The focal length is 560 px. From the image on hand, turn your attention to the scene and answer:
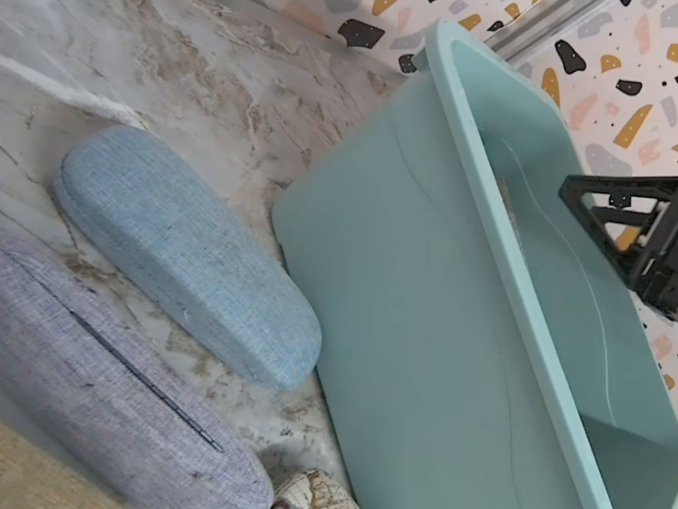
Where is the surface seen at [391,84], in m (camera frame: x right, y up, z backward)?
(0.062, 0.174, -0.640)

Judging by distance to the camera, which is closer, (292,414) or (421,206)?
(421,206)

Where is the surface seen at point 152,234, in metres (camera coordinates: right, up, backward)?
(-0.085, 0.008, -0.314)

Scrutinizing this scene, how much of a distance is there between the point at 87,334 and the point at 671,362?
0.574 metres

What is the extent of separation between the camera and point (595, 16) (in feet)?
2.039

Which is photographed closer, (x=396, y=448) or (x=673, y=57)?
(x=396, y=448)

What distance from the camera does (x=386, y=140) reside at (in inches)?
13.37

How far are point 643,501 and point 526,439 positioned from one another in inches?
5.33

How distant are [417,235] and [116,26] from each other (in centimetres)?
22.1

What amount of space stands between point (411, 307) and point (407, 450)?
0.081 m

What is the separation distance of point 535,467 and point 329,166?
0.700 ft

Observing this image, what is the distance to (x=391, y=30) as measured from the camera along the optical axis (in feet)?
2.071

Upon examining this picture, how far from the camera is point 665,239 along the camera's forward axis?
0.279m

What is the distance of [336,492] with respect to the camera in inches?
12.81

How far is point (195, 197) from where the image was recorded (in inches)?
13.24

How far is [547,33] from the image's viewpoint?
2.127ft

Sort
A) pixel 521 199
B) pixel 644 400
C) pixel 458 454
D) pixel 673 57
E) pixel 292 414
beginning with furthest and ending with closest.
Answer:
pixel 673 57
pixel 521 199
pixel 644 400
pixel 292 414
pixel 458 454

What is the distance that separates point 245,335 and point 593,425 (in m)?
0.296

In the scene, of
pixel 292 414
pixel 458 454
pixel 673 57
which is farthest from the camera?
pixel 673 57

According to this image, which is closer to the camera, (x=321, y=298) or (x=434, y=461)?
(x=434, y=461)

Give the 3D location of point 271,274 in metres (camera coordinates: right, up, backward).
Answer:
(-0.034, -0.012, -0.351)

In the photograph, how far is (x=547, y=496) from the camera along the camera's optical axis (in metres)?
0.265

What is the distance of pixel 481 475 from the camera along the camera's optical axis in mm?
295
